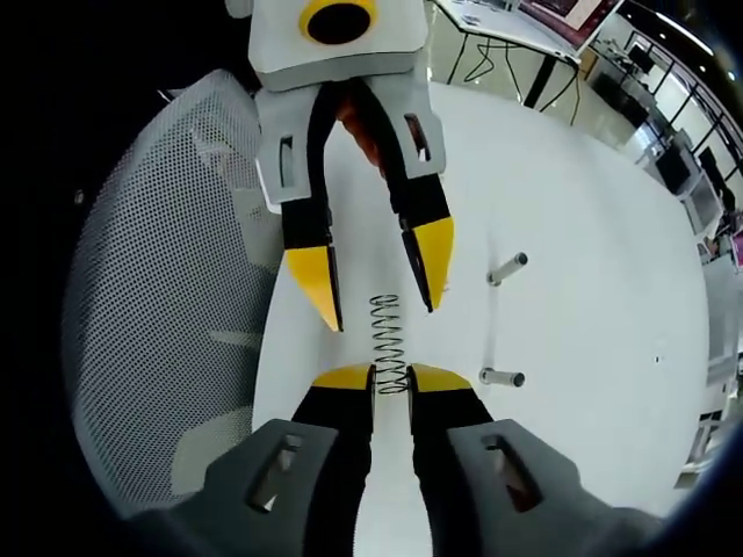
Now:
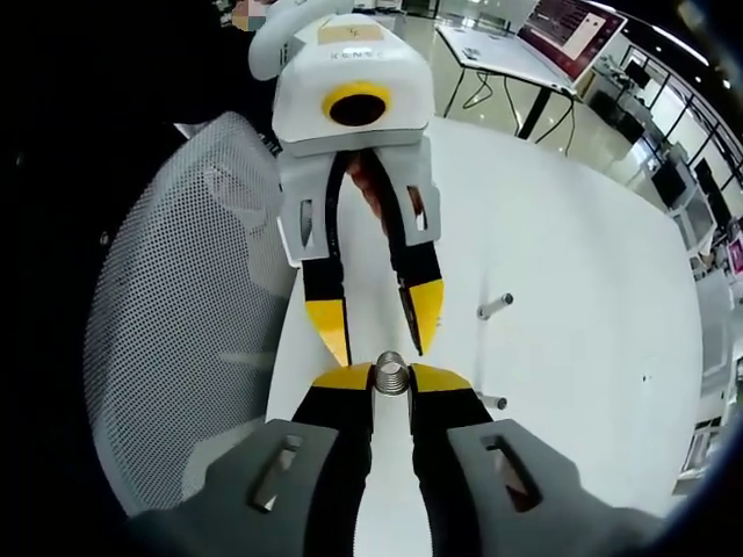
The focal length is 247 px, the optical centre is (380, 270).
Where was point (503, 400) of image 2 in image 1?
[520, 376]
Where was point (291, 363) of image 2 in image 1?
[284, 337]
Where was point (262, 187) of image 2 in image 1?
[252, 148]
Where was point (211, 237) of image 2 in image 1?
[195, 201]
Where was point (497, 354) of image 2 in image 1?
[509, 325]
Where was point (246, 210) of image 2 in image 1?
[235, 174]
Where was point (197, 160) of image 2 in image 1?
[182, 118]
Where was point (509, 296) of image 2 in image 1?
[522, 256]
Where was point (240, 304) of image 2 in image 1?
[228, 274]
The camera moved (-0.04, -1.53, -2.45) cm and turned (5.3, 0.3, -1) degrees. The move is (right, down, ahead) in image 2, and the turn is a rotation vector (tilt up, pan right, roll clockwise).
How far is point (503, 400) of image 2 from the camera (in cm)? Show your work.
In image 1: (520, 376)
Lens distortion: too large to triangulate
Estimated depth ~ 17.5 cm
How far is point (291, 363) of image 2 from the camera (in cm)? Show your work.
In image 1: (284, 337)
Lens distortion: too large to triangulate
Estimated depth ~ 23.0 cm
